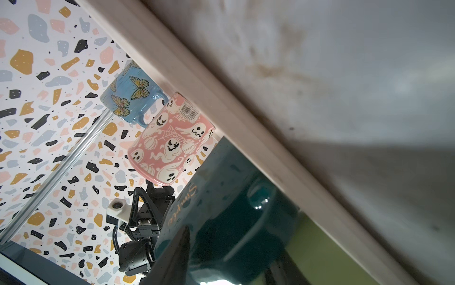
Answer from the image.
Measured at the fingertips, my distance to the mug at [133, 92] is 13 in.
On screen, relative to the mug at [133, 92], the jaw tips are lower.
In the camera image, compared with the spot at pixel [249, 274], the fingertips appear higher.
